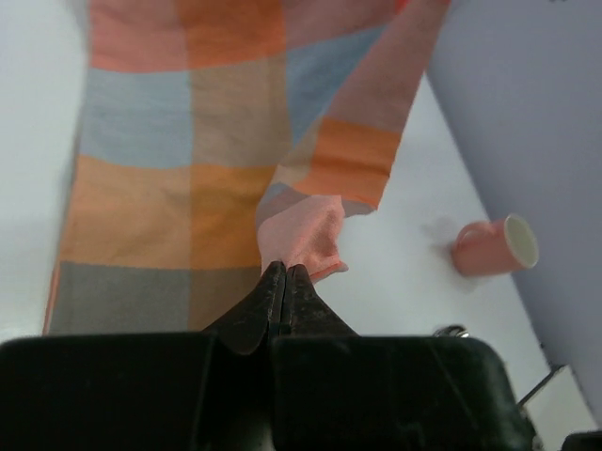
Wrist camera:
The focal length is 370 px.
**Question:** distance camera the surface at (582, 345)
No need to be exact. Don't use digits.
**Answer:** Twenty-six inches

**Question:** Given 30 inches, is the surface at (71, 85) nearer the camera than that? Reply YES or NO.
**Answer:** YES

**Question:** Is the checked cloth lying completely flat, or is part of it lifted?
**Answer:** Part of it is lifted

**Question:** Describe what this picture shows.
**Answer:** A dark gripper pinches a multicolored checked cloth above a white surface, with a pink cup off to the right.

**Question:** Would you say the pink cup at (494, 246) lies more than 40 inches from where the camera is? Reply YES or NO.
**Answer:** NO

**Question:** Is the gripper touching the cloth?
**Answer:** Yes, the gripper's tips are pinching the cloth.

